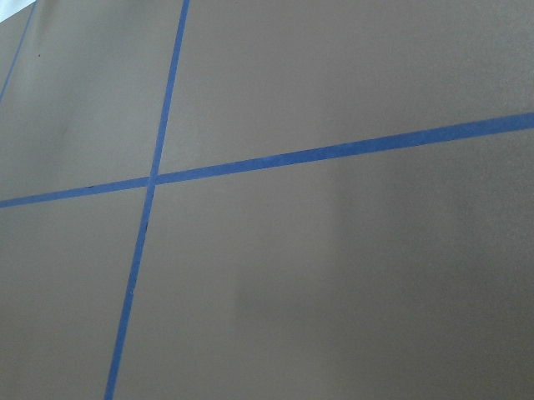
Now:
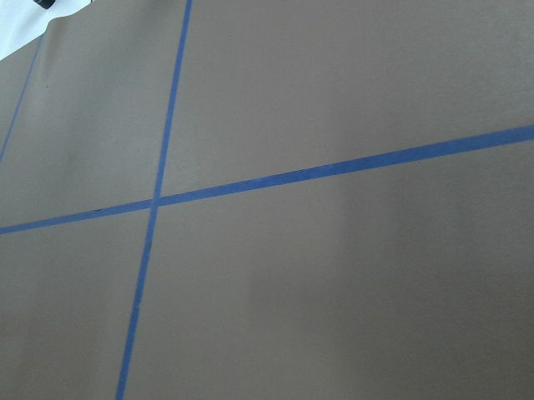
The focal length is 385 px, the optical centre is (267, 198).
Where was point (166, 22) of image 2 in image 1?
out of view
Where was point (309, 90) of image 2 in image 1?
[386, 24]
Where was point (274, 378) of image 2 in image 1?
[337, 359]
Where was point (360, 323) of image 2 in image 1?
[452, 300]
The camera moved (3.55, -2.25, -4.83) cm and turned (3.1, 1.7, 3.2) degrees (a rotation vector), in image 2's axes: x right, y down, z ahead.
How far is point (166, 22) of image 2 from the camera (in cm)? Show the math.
In image 1: out of view, so can't triangulate
Depth ≈ 50.5 cm
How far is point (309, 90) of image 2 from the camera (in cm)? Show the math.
In image 1: (386, 24)
Lens distortion: small
Without the rotation = (386, 24) rotated by (-3.1, -1.7, -3.2) degrees = (362, 44)
Disparity in x = 362 − 309 = 53 px
Pixels from centre = 362 − 267 = 95 px
Depth = (focal length × move right − pixels from centre × move ahead) ÷ disparity = (385 × 3.55 − 95 × (-4.83)) ÷ 53 = (1366.75 − (-458.85)) ÷ 53 = 1825.6 ÷ 53 = 34.4 cm
